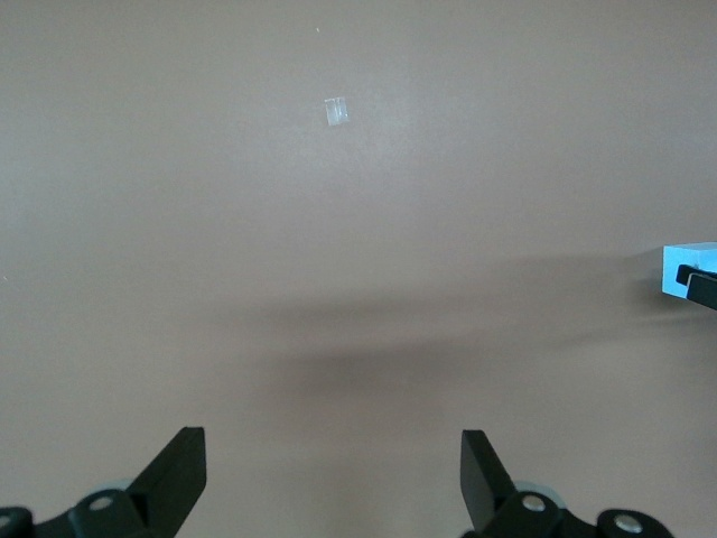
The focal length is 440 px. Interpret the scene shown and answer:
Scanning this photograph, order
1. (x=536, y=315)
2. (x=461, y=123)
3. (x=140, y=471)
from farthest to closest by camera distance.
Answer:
1. (x=140, y=471)
2. (x=536, y=315)
3. (x=461, y=123)

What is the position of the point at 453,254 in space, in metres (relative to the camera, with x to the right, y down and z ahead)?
(0.114, -0.024, 0.544)

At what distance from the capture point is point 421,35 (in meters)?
0.501

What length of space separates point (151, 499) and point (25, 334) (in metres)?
0.602

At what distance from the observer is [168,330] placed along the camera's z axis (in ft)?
1.862

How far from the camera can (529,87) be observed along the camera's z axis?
20.04 inches

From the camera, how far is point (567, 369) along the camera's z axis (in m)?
0.567

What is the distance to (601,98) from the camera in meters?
0.509

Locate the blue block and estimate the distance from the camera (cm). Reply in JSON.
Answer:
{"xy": [674, 259], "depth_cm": 52.3}

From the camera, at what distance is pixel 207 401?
0.584 m

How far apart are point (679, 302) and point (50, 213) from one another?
80.7 centimetres

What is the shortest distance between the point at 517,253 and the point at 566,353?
0.490 ft

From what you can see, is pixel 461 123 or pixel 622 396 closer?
pixel 461 123

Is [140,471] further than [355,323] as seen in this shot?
Yes

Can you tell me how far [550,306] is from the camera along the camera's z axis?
55.3 cm

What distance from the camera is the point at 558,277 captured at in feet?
1.793

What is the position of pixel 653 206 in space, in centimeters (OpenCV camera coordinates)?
(35.9, -8.3, 53.0)

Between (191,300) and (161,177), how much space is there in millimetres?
158
